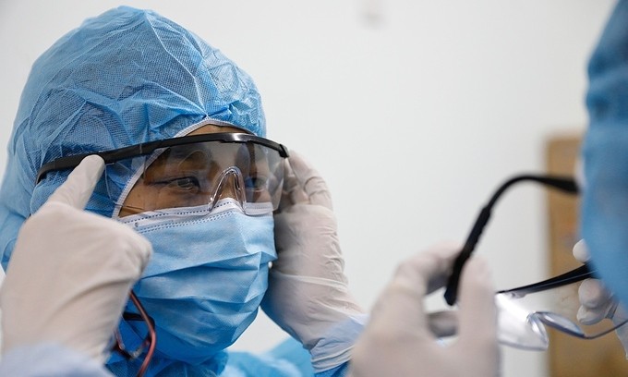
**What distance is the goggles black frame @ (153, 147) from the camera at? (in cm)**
79.8 centimeters

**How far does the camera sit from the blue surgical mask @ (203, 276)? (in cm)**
80.0 centimeters

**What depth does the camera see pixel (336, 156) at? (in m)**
1.195 meters

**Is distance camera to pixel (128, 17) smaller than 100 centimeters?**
Yep

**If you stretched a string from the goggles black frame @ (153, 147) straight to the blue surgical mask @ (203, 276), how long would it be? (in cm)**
10.7 centimeters

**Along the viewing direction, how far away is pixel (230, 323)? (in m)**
0.804 meters

